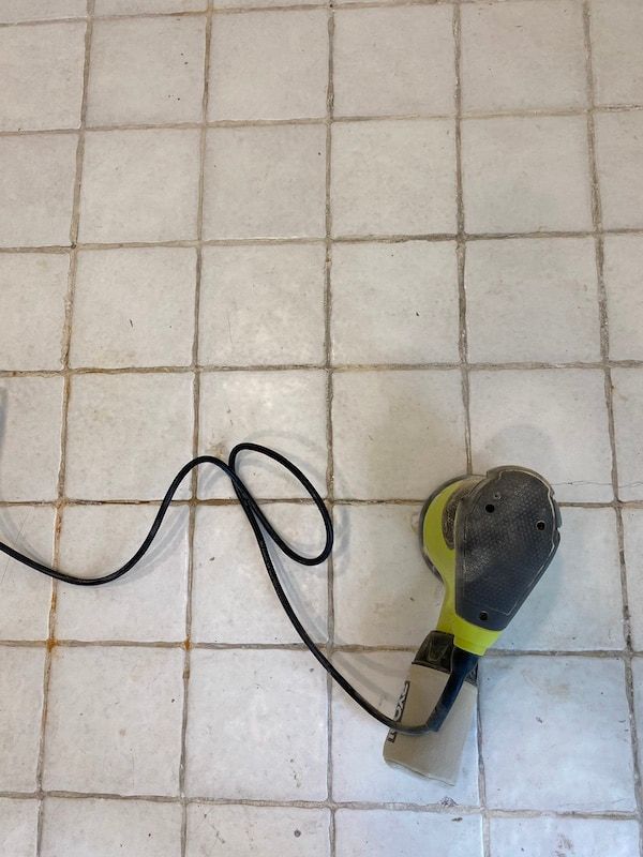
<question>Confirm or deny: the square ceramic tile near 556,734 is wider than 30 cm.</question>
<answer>No</answer>
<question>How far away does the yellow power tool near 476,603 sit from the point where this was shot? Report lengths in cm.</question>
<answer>It's about 87.3 cm away.</answer>
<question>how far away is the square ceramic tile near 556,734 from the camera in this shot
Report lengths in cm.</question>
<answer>That's 95.7 cm.</answer>
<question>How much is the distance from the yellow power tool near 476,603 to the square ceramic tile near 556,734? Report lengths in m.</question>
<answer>The distance is about 0.178 m.</answer>
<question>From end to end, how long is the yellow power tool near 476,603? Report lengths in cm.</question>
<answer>Estimated 26.8 cm.</answer>
